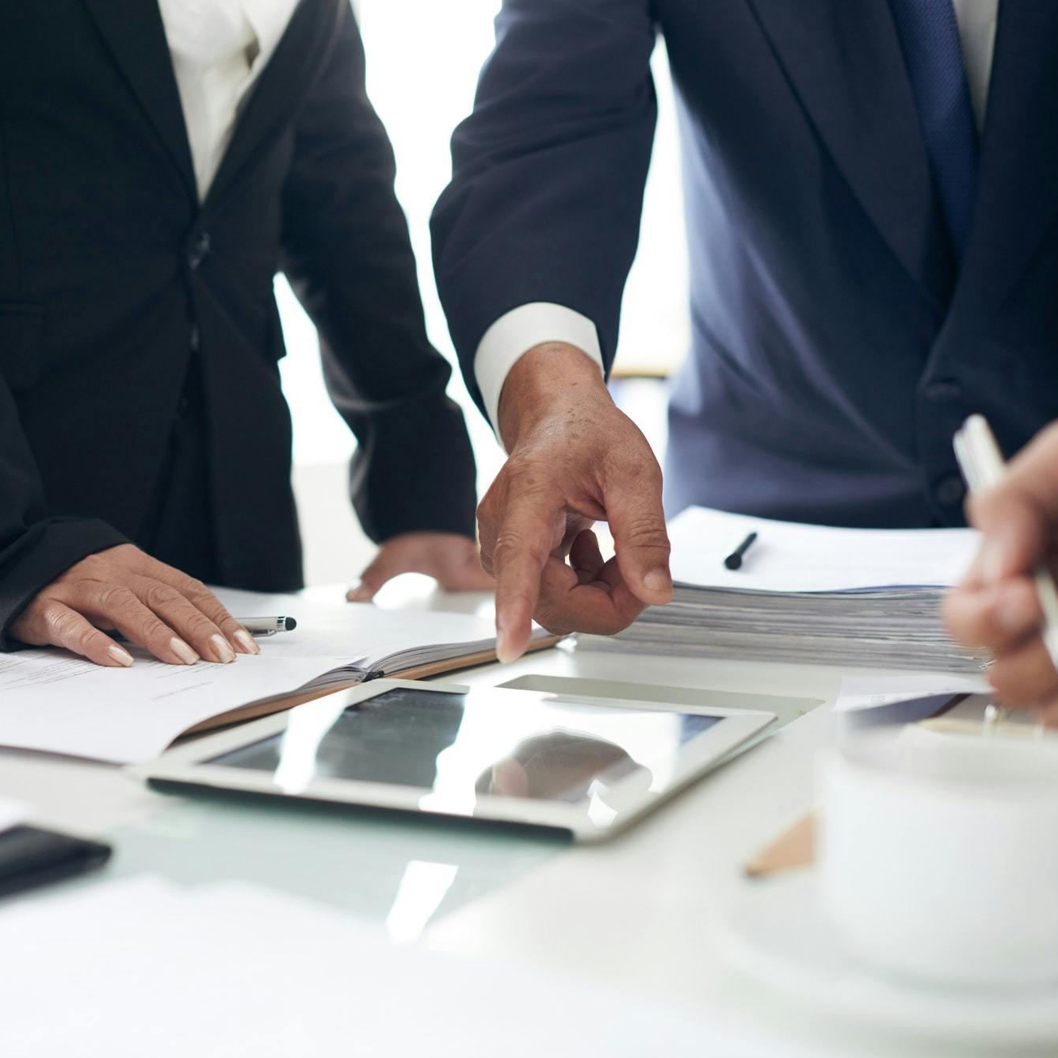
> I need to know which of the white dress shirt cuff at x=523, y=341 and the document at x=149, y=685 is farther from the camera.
the white dress shirt cuff
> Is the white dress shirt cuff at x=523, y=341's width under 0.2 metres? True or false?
true
